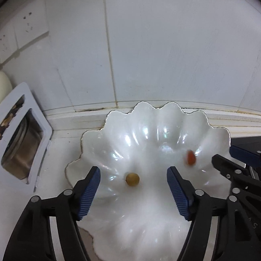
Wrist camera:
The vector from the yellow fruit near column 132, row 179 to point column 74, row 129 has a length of 205 mm.
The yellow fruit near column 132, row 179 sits 187 mm from the camera.
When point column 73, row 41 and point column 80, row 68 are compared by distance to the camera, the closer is point column 73, row 41.
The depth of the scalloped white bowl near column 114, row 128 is 217 mm.
